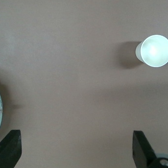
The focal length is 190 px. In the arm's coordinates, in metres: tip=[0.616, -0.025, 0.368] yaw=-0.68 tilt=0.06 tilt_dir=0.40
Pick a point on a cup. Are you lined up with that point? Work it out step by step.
Cup: pixel (154, 50)
Spot straight below the gripper: (81, 86)
Gap right in the picture ≈ 0.201 m
Gap up in the picture ≈ 0.098 m
Picture right, in the arm's axes = (cos(yaw), sin(yaw)) = (cos(-0.68), sin(-0.68)) = (0.778, -0.629)
Picture up, in the arm's axes = (-sin(yaw), cos(yaw)) = (0.629, 0.778)
Move = gap right × picture right + gap up × picture up = 0.201 × (0.778, -0.629) + 0.098 × (0.629, 0.778) = (0.218, -0.050) m
Goal = tip + move = (0.616, -0.025) + (0.218, -0.050) = (0.834, -0.075) m
Length of the move = √(0.218² + (-0.050)²) = 0.224 m
Lined up (within 0.02 m)? 0.224 ≥ 0.02, so no
